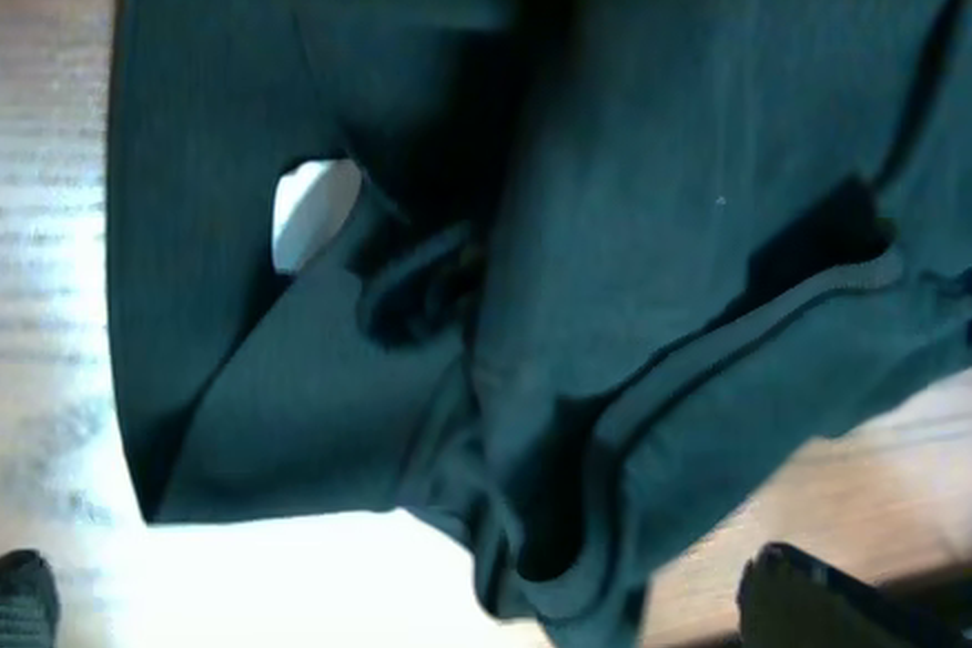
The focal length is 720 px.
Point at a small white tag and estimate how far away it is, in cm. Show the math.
Location: (314, 211)
Edge pixels: (301, 273), (323, 160)
Apparent size = sqrt((323 - 301)^2 + (273 - 160)^2) = 115 px
Actual size ≈ 3.0 cm
Distance = focal length * actual size / apparent size = 720 * 3.0 / 115 = 18.8 cm
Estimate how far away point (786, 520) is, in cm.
31.8
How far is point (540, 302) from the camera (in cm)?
18.7
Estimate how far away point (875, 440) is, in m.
0.307
